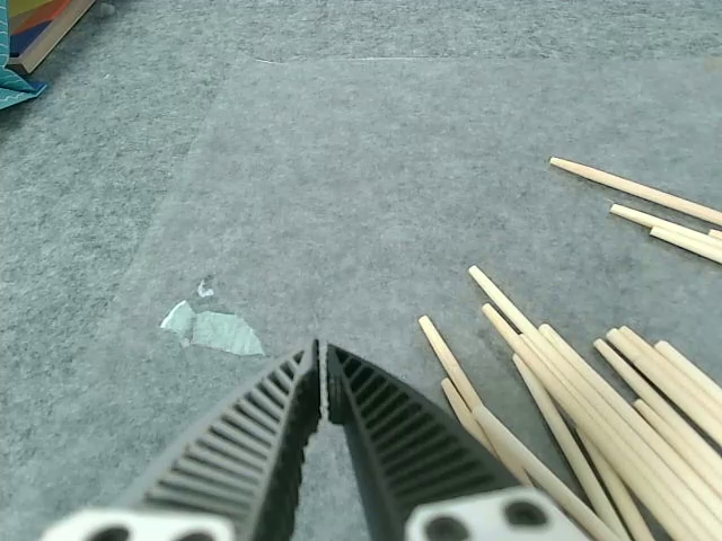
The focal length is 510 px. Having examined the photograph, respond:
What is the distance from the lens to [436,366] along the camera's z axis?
21.3 centimetres

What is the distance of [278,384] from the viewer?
0.365 ft

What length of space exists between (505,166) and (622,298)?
9.3 centimetres

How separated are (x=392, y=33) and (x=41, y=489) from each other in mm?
337

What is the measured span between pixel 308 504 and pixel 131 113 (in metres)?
0.28

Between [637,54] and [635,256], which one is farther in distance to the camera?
[637,54]

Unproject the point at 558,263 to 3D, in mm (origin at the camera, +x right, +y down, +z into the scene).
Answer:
(92, -4, 236)

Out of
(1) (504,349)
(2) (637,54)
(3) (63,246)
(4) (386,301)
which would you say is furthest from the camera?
(2) (637,54)

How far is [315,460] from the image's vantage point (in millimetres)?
197

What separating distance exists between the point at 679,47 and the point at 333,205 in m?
0.24

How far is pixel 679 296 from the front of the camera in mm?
219

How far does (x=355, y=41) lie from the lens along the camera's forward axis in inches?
14.25

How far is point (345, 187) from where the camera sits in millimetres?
279

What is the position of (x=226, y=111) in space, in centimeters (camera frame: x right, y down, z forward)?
(-8.6, -10.4, 33.1)

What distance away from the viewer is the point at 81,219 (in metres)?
0.29

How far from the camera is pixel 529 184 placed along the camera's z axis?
0.27m

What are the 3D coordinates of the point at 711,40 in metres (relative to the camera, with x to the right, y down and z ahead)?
(0.222, -0.146, 0.319)

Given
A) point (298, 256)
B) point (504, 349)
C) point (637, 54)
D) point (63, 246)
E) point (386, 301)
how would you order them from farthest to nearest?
point (637, 54) > point (63, 246) > point (298, 256) > point (386, 301) > point (504, 349)

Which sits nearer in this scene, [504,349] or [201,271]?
[504,349]

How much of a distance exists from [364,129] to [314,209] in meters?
0.07

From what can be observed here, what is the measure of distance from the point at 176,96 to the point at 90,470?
0.24 metres

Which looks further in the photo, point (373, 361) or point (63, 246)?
point (63, 246)

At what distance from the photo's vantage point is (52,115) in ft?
1.15
